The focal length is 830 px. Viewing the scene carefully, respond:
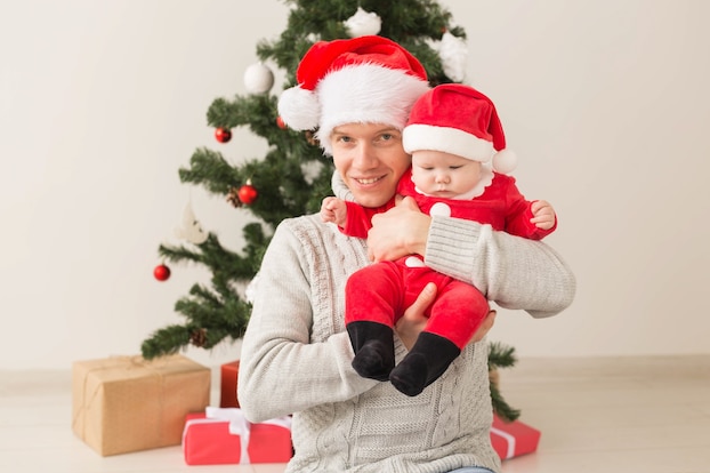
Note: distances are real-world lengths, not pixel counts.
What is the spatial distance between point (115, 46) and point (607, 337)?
2.36 m

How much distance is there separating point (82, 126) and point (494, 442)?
70.9 inches

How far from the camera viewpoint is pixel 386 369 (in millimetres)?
1322

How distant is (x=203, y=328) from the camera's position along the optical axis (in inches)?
104

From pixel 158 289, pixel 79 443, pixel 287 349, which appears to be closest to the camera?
pixel 287 349

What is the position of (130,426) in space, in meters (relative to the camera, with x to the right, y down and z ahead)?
(-0.70, 0.59, 2.59)

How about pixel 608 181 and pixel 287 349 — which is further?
pixel 608 181

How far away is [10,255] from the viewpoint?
300 centimetres

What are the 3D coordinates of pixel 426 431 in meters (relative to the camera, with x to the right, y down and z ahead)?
(0.13, 0.36, 1.53)

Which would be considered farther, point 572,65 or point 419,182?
point 572,65

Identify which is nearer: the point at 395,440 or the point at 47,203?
the point at 395,440

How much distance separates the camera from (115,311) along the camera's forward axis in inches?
122

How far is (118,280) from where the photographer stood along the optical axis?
10.2ft

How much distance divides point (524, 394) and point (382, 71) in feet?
7.06

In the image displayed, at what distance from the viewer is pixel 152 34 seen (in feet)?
9.88

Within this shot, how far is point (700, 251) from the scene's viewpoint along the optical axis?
368cm

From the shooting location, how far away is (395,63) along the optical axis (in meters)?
1.61

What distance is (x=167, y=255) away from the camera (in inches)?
107

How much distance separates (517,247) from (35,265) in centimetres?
212

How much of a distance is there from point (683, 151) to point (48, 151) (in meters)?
2.59

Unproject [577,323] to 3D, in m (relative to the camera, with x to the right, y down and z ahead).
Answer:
(0.96, 0.38, 3.61)

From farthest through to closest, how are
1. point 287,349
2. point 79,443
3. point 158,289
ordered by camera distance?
point 158,289 > point 79,443 > point 287,349

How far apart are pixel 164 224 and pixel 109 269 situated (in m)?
0.26
